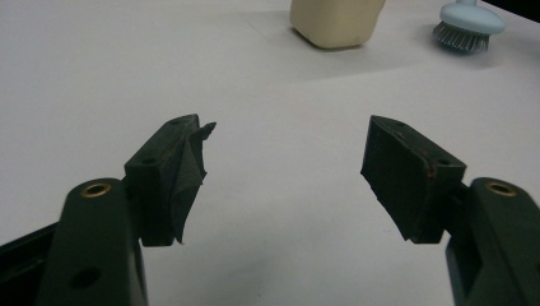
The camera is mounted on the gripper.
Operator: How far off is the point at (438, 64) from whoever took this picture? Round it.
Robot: 32 cm
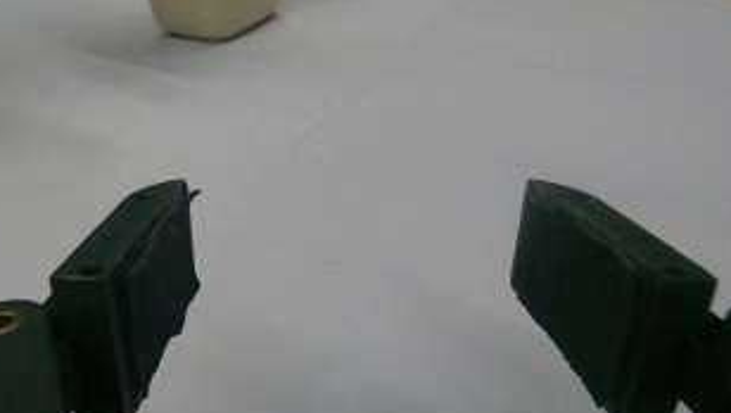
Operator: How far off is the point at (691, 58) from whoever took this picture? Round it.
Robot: 29 cm
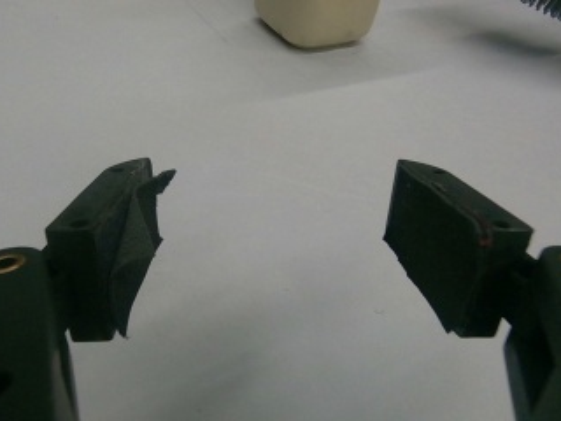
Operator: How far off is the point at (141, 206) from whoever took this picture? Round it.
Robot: 9 cm
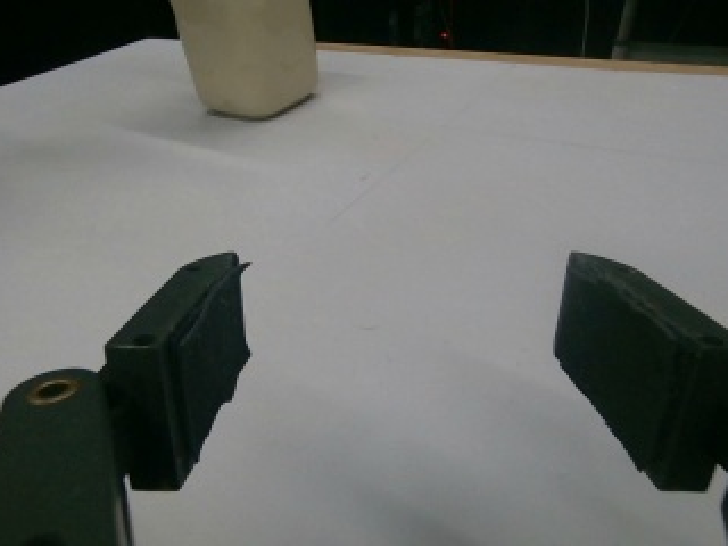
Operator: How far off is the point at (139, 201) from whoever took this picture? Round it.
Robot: 29 cm
